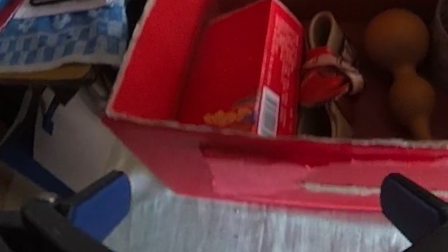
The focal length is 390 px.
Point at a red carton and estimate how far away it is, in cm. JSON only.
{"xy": [248, 69], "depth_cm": 27.1}
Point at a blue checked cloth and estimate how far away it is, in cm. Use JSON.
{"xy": [29, 43], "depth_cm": 45.3}
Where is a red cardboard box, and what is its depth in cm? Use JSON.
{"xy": [352, 178], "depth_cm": 20.2}
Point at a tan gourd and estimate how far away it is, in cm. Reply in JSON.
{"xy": [402, 59], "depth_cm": 29.4}
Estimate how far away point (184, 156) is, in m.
0.22
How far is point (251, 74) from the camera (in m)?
0.27
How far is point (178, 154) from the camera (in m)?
0.21
